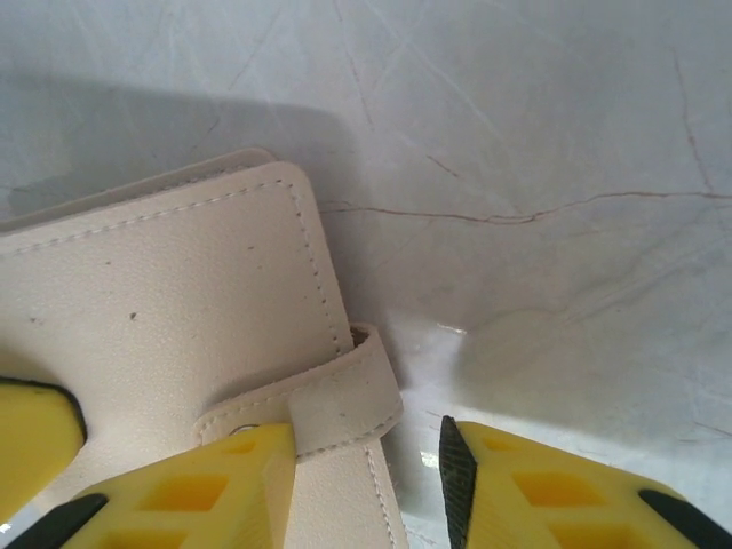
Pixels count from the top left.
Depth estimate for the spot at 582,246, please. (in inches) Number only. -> 3.2
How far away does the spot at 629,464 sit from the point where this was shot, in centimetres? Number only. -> 9.5
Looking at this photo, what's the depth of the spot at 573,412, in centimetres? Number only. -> 9.4
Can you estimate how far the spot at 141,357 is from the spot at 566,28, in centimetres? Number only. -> 9.6
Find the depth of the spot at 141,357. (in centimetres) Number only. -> 9.0
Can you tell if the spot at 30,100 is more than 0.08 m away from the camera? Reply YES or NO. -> YES
